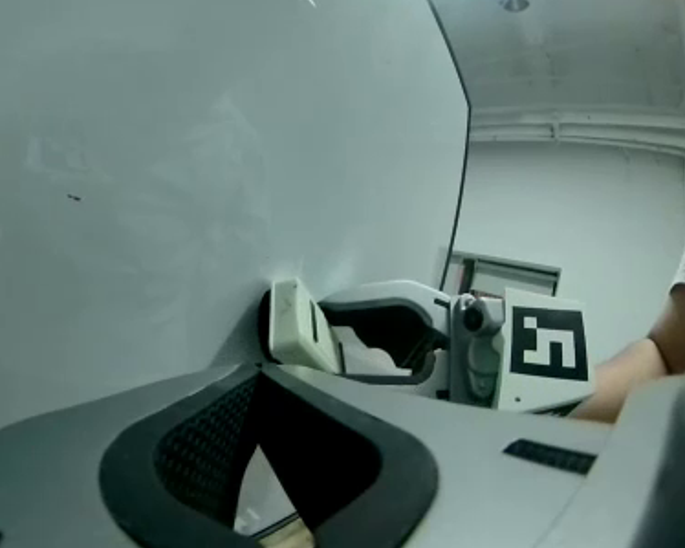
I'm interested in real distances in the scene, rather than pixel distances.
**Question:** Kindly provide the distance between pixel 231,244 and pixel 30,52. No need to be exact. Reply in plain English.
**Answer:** Roughly 15 cm.

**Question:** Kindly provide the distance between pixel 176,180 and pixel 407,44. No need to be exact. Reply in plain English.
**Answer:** Roughly 38 cm.

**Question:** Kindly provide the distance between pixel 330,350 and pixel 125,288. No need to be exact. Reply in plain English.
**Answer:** Roughly 14 cm.

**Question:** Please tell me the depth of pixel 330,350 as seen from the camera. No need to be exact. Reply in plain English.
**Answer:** Estimated at 20 cm.

